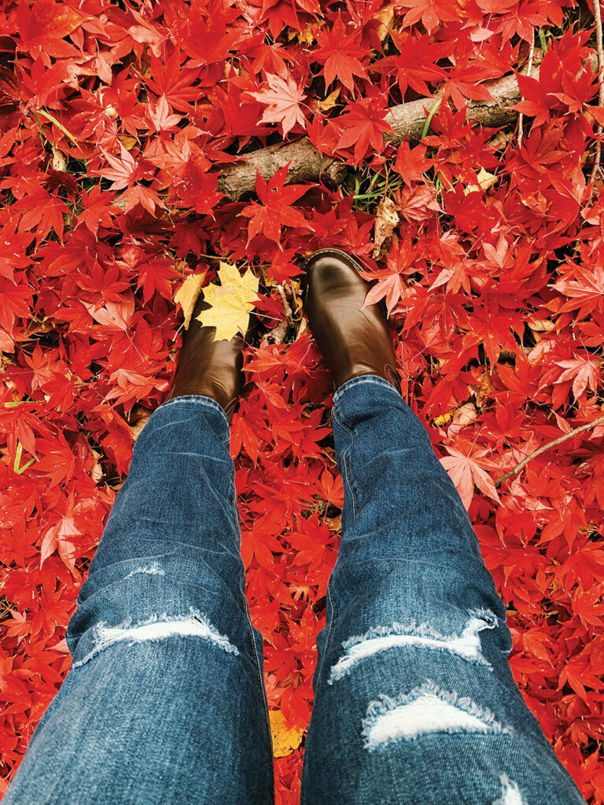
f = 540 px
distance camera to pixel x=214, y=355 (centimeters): 68.8
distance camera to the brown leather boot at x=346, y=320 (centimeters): 68.4
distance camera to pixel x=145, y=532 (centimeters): 50.4
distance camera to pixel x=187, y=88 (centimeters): 61.0
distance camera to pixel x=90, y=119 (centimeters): 63.8
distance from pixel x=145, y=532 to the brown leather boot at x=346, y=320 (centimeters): 35.0
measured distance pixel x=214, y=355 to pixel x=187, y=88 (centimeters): 30.4
